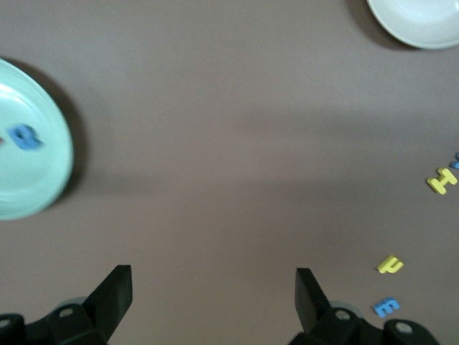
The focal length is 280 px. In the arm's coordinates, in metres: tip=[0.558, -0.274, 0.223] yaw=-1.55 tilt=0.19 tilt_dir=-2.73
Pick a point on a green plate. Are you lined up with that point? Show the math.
Green plate: at (32, 180)
Spot straight below the gripper: (211, 177)
Error right in the picture ≈ -0.232 m
Error up in the picture ≈ 0.010 m
Picture right, in the arm's axes = (cos(yaw), sin(yaw)) = (cos(-1.55), sin(-1.55)) = (0.021, -1.000)
Picture up, in the arm's axes = (-sin(yaw), cos(yaw)) = (1.000, 0.021)
Move = error right × picture right + error up × picture up = -0.232 × (0.021, -1.000) + 0.010 × (1.000, 0.021) = (0.005, 0.232) m
Target = tip + move = (0.558, -0.274) + (0.005, 0.232) = (0.563, -0.042) m
Length of the move = √(0.005² + 0.232²) = 0.232 m
Lined up (within 0.02 m)? 0.232 ≥ 0.02, so no
